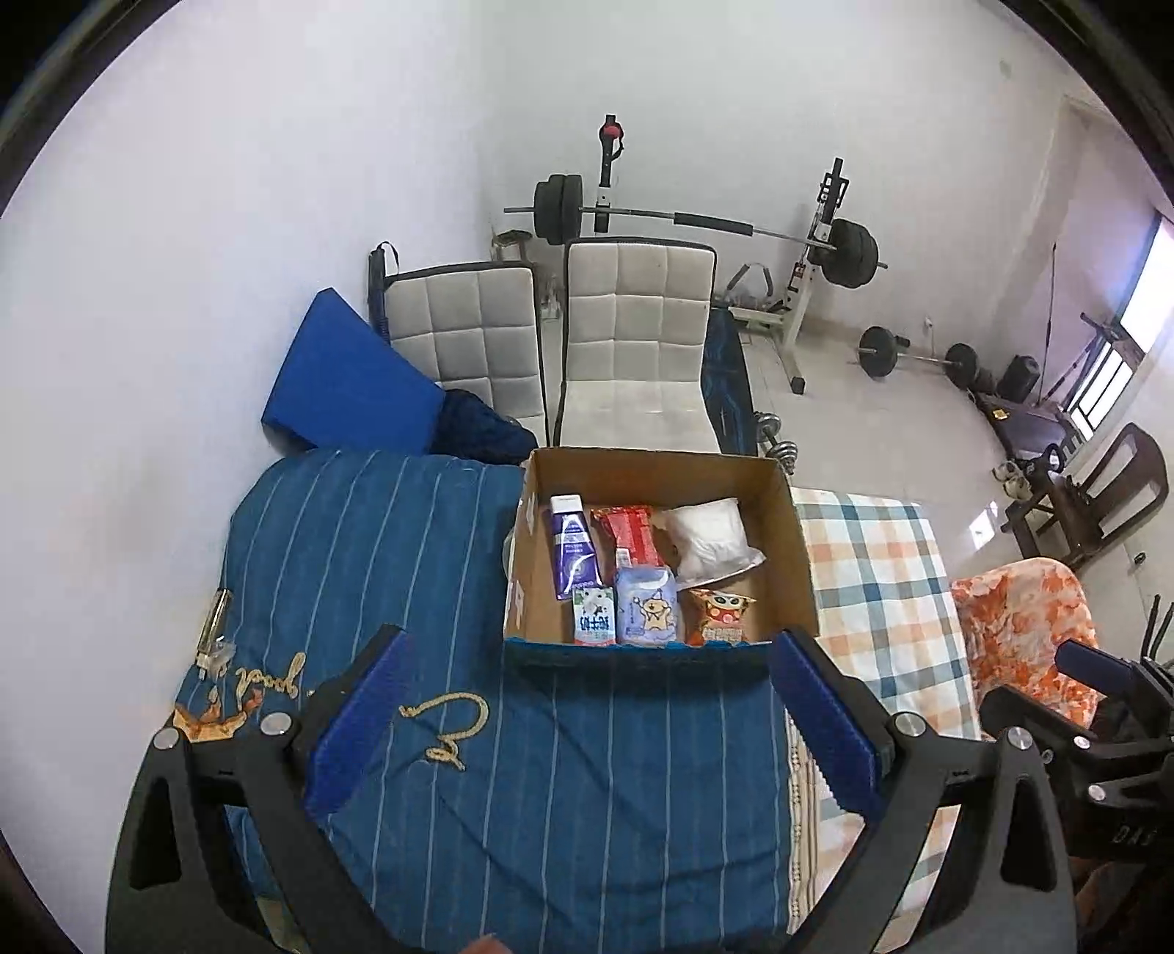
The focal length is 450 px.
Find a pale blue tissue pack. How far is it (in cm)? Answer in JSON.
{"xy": [646, 605], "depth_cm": 51.3}
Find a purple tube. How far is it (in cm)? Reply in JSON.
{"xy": [573, 547], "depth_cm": 57.4}
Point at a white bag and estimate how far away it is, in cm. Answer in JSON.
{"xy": [709, 535], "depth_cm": 55.2}
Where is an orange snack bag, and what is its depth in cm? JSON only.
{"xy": [723, 615], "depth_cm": 50.7}
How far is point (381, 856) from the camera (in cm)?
33.7
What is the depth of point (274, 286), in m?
0.550
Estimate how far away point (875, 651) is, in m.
0.499
